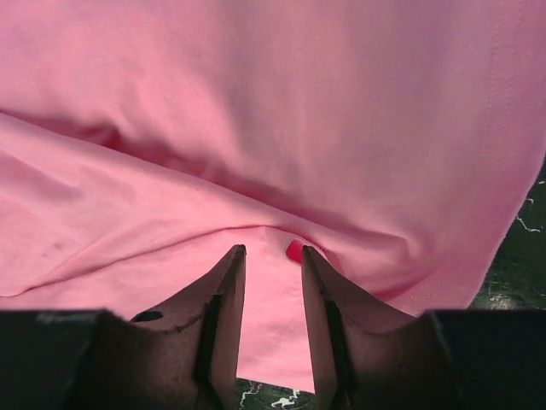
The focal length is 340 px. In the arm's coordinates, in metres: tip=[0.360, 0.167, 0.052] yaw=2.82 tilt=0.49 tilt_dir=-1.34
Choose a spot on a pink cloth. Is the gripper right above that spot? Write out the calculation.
Pink cloth: at (175, 131)
Where the gripper would land: (286, 225)
Gap right in the picture ~ -0.061 m
Gap up in the picture ~ 0.043 m
Picture right, in the arm's axes = (cos(yaw), sin(yaw)) = (cos(2.82), sin(2.82)) = (-0.949, 0.316)
Picture up, in the arm's axes = (-sin(yaw), cos(yaw)) = (-0.316, -0.949)
Move = gap right * picture right + gap up * picture up = -0.061 * (-0.949, 0.316) + 0.043 * (-0.316, -0.949) = (0.044, -0.060) m
Goal = tip + move = (0.360, 0.167) + (0.044, -0.060) = (0.404, 0.107) m
Length of the move = sqrt(0.044**2 + (-0.060)**2) = 0.074 m
Lined up (within 0.02 m)? 0.074 >= 0.02, so no
